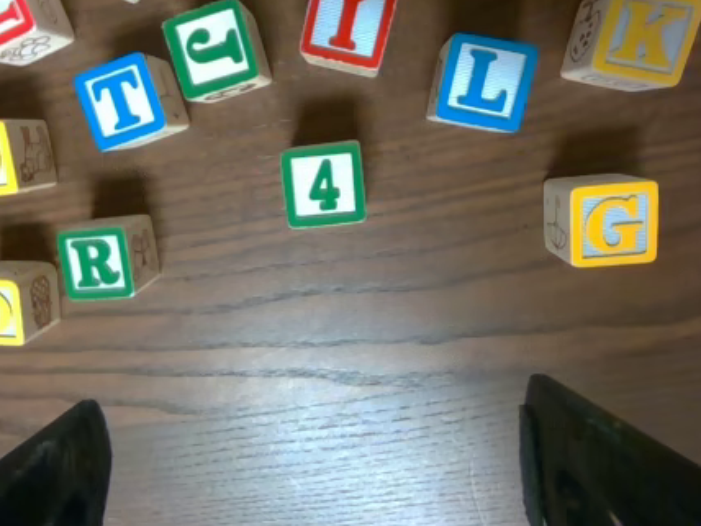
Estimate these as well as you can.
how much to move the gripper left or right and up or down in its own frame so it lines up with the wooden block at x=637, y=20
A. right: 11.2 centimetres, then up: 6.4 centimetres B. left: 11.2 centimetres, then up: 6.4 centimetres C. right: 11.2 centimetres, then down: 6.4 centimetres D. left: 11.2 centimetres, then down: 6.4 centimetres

A

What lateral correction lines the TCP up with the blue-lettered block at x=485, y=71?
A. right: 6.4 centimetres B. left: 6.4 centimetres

A

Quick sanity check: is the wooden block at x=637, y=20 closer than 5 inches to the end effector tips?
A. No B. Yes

A

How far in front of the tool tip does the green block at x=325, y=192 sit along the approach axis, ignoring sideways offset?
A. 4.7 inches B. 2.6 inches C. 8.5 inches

A

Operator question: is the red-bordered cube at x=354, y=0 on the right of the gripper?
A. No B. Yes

B

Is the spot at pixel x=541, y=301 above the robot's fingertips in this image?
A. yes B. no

A

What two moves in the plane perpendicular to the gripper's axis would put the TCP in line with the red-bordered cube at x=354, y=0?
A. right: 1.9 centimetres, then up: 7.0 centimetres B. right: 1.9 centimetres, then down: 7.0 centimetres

A

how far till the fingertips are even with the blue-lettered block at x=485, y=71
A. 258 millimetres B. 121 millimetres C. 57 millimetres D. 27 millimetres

B

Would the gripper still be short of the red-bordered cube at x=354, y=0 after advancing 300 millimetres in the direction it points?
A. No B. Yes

A

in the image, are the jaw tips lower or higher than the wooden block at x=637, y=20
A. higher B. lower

B

